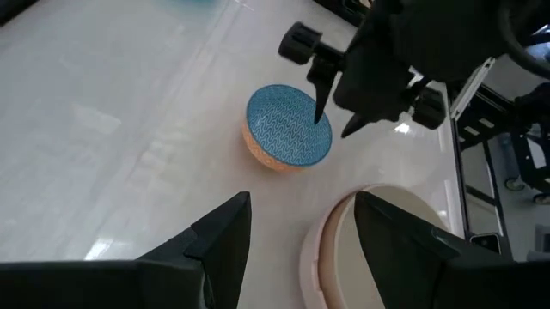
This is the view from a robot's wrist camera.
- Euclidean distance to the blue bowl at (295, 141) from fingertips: 25.1 cm
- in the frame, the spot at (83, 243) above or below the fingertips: below
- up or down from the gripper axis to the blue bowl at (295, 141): down
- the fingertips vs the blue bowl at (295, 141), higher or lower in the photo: lower
